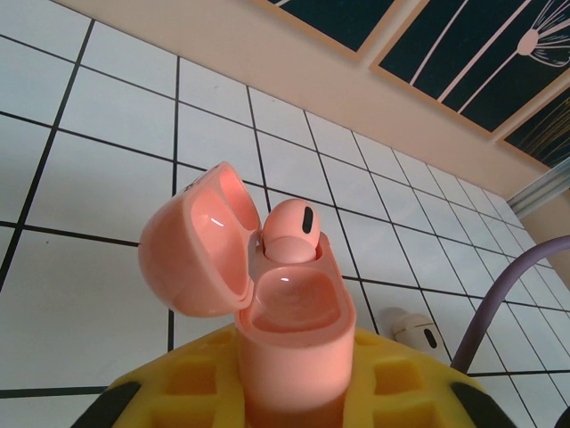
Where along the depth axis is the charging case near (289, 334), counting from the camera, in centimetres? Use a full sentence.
Relative to the camera, the charging case near (289, 334) sits at a depth of 5.8 cm.
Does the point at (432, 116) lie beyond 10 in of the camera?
Yep.
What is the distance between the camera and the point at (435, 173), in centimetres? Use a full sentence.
The point at (435, 173) has a depth from the camera of 69.7 cm.
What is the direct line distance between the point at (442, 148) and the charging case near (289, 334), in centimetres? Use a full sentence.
The actual distance between the point at (442, 148) and the charging case near (289, 334) is close to 70.9 cm.
